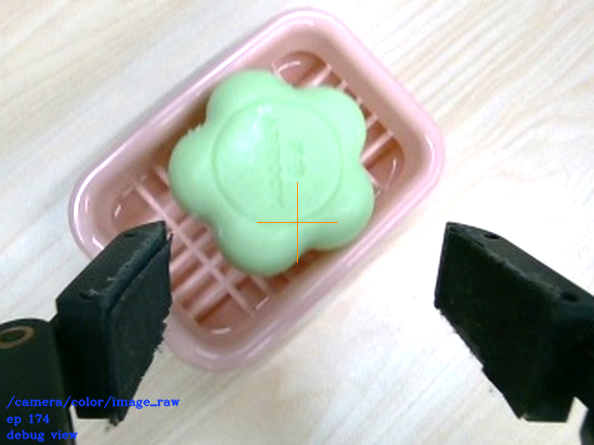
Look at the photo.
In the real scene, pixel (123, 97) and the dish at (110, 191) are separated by two inches, point to point.
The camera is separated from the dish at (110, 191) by five inches.
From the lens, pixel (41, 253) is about six inches away.
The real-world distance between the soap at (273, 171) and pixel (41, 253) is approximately four inches.
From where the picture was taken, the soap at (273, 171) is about five inches away.
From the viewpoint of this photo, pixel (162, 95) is seven inches away.
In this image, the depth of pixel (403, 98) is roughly six inches.
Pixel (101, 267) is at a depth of three inches.
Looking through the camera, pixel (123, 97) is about seven inches away.
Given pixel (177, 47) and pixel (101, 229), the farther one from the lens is pixel (177, 47).
